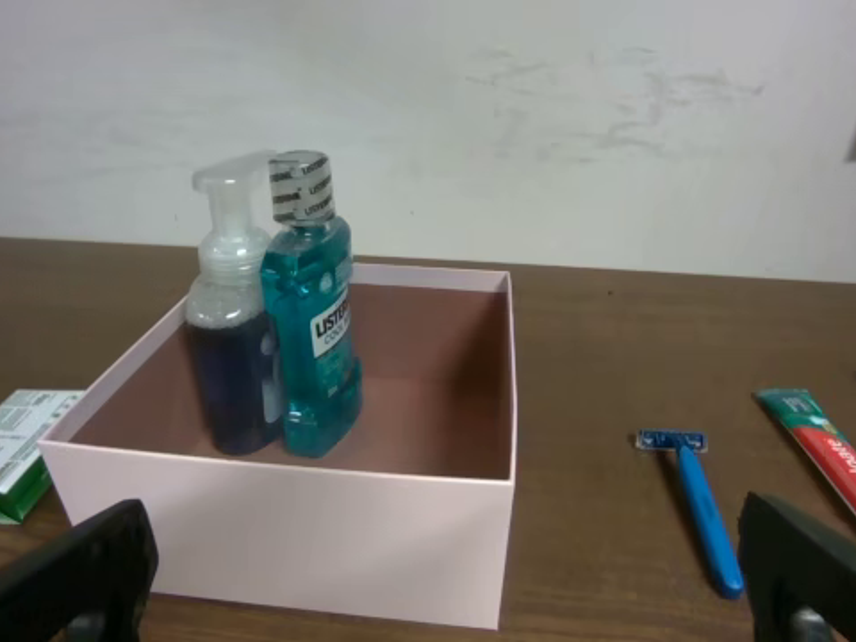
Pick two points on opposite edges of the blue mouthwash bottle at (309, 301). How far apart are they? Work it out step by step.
Physical size: about 17.9 cm
Opposite edges: (298, 151), (322, 455)
Apparent size = sqrt((322 - 298)^2 + (455 - 151)^2) = 305 px
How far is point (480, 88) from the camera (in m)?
0.548
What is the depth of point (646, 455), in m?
0.364
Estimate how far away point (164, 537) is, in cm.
24.7
